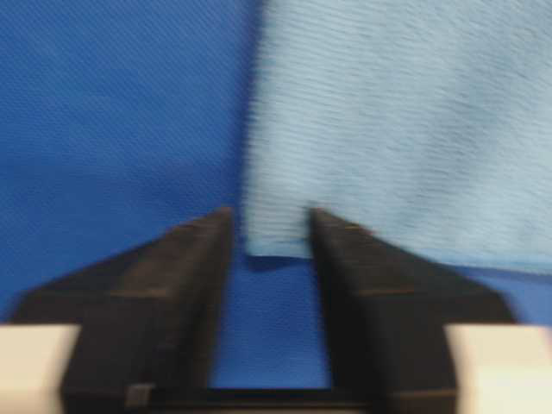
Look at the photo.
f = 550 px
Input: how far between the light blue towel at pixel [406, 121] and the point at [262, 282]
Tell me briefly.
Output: Around 6 centimeters, point to point.
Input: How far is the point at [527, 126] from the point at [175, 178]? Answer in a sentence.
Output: I get 10 centimeters.
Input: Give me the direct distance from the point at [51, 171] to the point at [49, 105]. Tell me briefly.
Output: 2 centimeters
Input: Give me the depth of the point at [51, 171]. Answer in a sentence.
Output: Its depth is about 15 centimeters.
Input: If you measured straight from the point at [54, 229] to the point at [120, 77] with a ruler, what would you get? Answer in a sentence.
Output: They're about 5 centimeters apart.
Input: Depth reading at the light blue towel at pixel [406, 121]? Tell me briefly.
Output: 15 centimeters or so.
